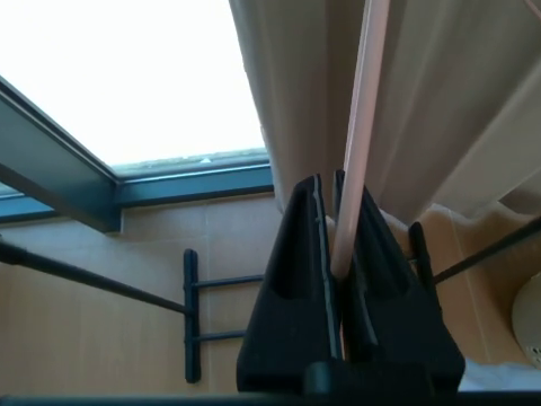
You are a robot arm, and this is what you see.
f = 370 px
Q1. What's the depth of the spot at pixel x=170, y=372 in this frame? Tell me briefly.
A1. Around 111.5 centimetres.

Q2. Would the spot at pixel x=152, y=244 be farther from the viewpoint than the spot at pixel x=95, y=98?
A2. yes

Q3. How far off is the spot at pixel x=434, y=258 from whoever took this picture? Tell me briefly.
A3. Roughly 113.0 centimetres.

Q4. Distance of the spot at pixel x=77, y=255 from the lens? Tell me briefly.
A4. Somewhere near 131.2 centimetres.

